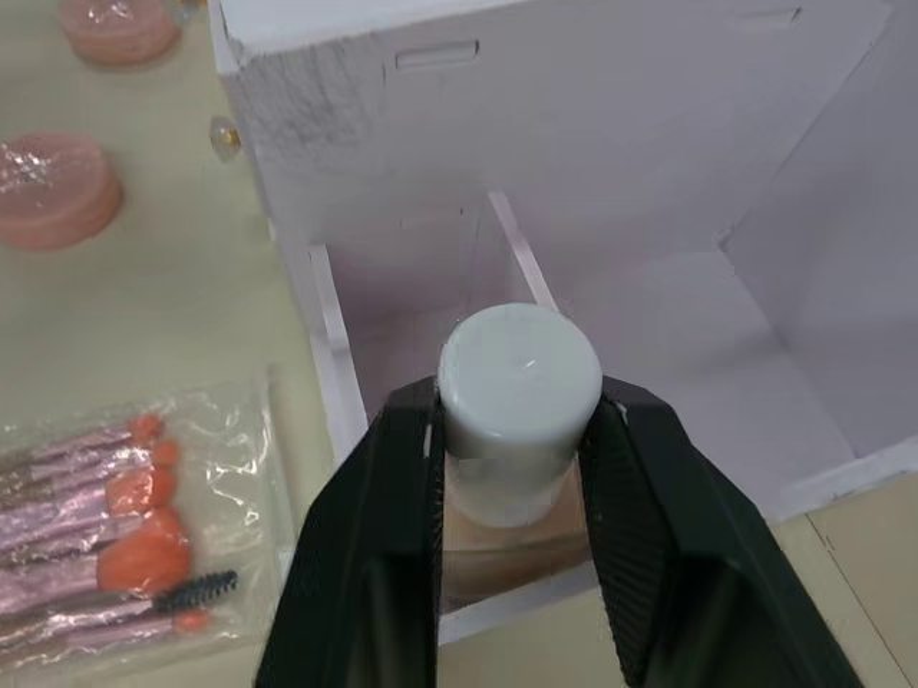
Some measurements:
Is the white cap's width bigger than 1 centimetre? yes
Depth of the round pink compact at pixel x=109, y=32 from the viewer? approximately 29 centimetres
